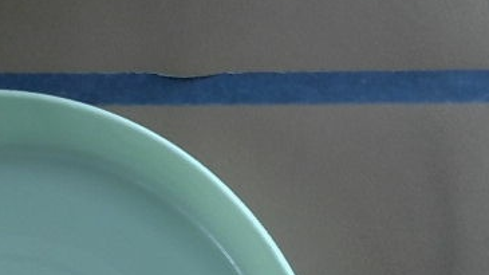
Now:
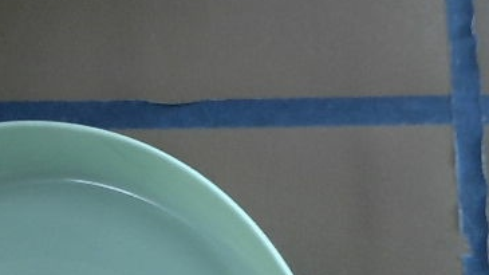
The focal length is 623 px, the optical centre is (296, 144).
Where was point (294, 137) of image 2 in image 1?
[322, 116]
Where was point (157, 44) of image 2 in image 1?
[168, 11]
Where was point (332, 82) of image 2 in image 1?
[367, 54]
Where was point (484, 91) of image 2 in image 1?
out of view
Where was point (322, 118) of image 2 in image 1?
[355, 95]
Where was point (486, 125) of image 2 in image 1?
out of view
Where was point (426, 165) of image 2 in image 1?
[476, 149]
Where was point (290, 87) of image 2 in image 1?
[318, 60]
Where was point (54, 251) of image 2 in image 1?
[46, 242]
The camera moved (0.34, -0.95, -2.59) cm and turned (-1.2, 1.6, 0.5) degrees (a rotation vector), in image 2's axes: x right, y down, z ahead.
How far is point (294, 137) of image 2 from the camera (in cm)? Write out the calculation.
Match in image 1: (322, 116)
Lens distortion: small
Without the rotation = (322, 116) rotated by (1.2, -1.6, -0.5) degrees = (304, 103)
Shift in y = 103 - 137 = -34 px
Pixels from centre = 103 - 144 = -41 px
Depth = (focal length * move down - pixels from centre * move ahead) / shift = (623 * (-0.95) - (-41) * (-2.59)) / (-34) = (-591.85 - 106.19) / (-34) = -698.04 / (-34) = 20.5 cm
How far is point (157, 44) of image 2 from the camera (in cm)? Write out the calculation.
Match in image 1: (168, 11)
Lens distortion: small
Without the rotation = (168, 11) rotated by (1.2, -1.6, -0.5) degrees = (148, -2)
Shift in y = -2 - 44 = -46 px
Pixels from centre = -2 - 144 = -146 px
Depth = (focal length * move down - pixels from centre * move ahead) / shift = (623 * (-0.95) - (-146) * (-2.59)) / (-46) = (-591.85 - 378.14) / (-46) = -969.99 / (-46) = 21.1 cm
